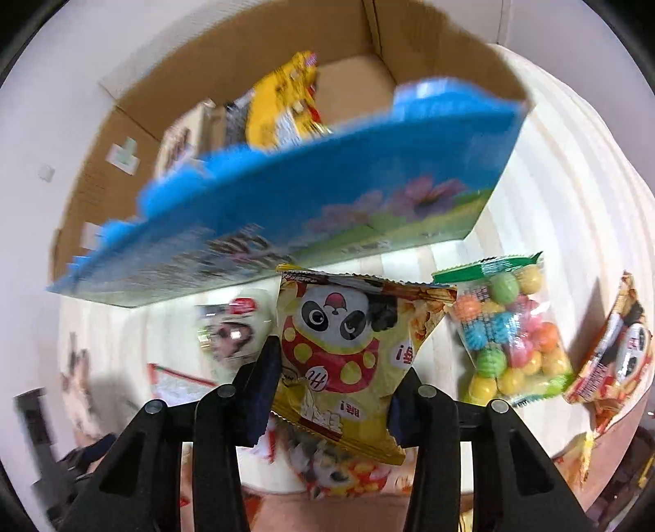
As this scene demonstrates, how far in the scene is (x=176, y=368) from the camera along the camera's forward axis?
0.196m

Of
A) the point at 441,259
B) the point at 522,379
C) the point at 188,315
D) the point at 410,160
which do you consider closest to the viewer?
the point at 410,160

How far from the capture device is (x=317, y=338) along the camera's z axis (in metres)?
0.099

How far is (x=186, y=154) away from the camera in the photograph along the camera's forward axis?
0.606 ft

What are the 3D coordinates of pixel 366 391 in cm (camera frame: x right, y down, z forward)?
(1.5, 4.3, 8.8)

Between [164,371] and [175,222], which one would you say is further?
[164,371]

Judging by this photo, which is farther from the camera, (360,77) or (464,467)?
(360,77)

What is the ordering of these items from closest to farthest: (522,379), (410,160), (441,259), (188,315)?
(410,160)
(522,379)
(441,259)
(188,315)

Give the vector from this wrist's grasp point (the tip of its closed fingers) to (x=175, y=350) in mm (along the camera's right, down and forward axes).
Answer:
(-143, 32, 73)

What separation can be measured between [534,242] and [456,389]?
110 mm

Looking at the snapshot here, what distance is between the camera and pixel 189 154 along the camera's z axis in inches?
7.19

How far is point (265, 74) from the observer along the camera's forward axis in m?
0.219

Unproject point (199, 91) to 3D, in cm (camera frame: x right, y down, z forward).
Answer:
(-15.5, -23.0, 21.8)

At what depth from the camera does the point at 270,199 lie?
7.4 centimetres

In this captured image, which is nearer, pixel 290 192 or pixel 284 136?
pixel 290 192

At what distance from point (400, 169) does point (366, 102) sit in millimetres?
176

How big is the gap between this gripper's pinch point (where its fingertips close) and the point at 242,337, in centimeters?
5.3

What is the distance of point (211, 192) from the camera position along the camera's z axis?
0.062 m

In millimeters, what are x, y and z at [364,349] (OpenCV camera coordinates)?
(14, 26, 89)

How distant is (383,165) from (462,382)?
0.131 meters

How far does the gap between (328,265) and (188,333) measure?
144 mm

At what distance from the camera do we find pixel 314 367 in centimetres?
9.9

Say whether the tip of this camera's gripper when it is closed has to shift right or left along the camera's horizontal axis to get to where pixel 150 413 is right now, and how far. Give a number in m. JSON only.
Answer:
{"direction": "left", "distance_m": 0.060}

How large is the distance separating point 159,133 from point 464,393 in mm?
441

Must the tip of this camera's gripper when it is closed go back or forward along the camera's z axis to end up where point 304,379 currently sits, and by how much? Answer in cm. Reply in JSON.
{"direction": "back", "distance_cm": 2.7}

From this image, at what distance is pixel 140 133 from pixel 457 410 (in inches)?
16.22

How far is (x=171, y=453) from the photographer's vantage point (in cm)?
5.5
